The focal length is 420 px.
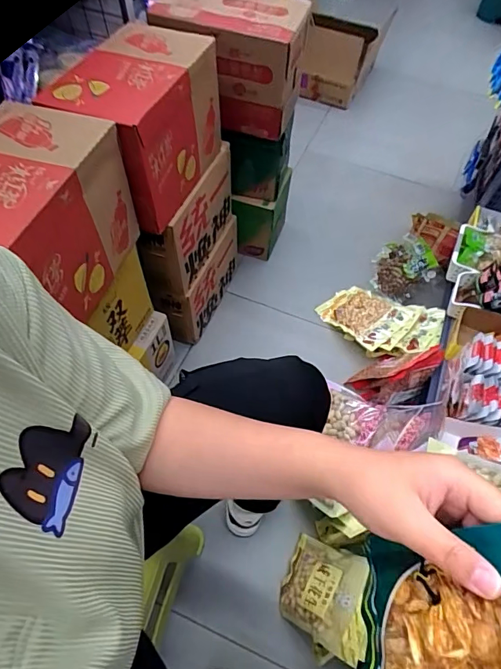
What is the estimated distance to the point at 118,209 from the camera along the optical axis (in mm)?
689

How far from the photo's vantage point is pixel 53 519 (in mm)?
258

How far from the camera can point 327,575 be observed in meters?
0.82

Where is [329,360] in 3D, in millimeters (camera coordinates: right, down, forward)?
(224, 73, 1202)

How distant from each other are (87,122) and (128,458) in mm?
507

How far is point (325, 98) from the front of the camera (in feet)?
5.91

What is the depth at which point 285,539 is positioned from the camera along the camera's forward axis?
924 millimetres

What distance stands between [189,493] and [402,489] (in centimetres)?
19.1

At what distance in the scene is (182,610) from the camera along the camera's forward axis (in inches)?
33.59

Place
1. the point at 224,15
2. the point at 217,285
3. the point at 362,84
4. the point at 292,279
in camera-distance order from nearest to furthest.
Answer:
the point at 224,15
the point at 217,285
the point at 292,279
the point at 362,84

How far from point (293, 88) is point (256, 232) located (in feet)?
1.29

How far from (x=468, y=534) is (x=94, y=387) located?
0.27 m

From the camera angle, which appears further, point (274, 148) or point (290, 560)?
point (274, 148)

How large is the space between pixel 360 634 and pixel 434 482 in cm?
62.0

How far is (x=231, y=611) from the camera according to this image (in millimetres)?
862

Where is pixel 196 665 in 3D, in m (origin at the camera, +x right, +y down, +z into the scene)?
(-0.102, 0.627, 0.801)

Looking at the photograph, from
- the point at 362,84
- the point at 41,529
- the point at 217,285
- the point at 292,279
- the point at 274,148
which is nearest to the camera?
the point at 41,529

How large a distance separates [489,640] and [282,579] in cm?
75.1

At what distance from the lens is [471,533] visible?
0.25 meters

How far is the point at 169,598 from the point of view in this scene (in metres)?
0.80

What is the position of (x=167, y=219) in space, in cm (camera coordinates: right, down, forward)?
(-15.3, -21.3, 78.2)

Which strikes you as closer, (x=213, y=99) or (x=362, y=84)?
(x=213, y=99)

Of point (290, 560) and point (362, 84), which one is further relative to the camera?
point (362, 84)
